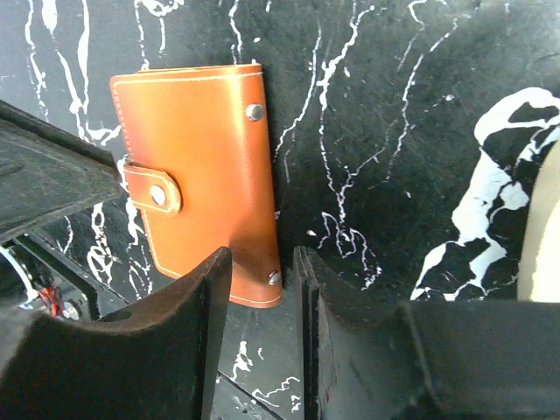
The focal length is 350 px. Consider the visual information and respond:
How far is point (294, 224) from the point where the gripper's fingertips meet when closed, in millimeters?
18

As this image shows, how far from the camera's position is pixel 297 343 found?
18.0 cm

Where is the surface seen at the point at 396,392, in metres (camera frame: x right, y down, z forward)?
(0.014, 0.022, 0.042)

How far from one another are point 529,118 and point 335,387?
0.088 meters

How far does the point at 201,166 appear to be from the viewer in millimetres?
141

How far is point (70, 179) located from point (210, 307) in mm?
75

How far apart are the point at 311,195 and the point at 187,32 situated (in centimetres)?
8.3

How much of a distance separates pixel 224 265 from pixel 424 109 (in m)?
0.088

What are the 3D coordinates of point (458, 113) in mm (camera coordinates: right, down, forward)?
(53, -30, 102)

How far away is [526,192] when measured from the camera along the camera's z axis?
10.1 cm

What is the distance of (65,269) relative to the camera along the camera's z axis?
0.295 metres

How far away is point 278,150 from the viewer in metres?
0.139

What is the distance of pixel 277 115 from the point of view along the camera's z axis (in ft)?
0.436

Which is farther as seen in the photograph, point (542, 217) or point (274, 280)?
point (274, 280)

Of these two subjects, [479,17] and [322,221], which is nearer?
[479,17]

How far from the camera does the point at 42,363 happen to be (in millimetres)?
36

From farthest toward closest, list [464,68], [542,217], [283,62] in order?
1. [283,62]
2. [464,68]
3. [542,217]

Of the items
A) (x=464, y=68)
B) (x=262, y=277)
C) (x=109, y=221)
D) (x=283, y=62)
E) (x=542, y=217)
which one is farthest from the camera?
(x=109, y=221)

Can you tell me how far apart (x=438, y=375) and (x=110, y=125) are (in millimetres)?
199

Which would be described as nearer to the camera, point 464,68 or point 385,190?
point 464,68

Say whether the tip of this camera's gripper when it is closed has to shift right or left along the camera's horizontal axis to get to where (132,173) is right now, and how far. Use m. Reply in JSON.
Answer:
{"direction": "left", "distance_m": 0.063}

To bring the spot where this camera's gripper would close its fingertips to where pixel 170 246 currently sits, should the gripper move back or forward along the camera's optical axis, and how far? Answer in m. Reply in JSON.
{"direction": "forward", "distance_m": 0.027}

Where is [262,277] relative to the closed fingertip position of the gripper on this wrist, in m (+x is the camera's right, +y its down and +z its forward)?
(0.000, 0.012, 0.003)

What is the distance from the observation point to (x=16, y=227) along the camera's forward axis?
4.83 inches

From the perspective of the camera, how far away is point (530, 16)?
0.086m

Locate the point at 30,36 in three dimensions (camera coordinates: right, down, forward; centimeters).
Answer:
(-14.0, -9.9, 19.1)

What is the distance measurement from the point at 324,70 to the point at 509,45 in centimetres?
5.3
